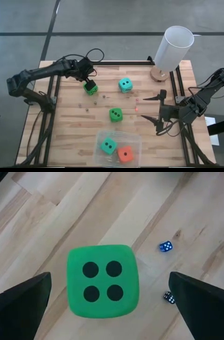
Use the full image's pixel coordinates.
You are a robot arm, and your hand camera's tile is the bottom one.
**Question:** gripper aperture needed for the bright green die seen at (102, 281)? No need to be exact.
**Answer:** It measures about 8 cm.

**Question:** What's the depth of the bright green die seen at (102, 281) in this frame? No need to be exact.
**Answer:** That's 18 cm.

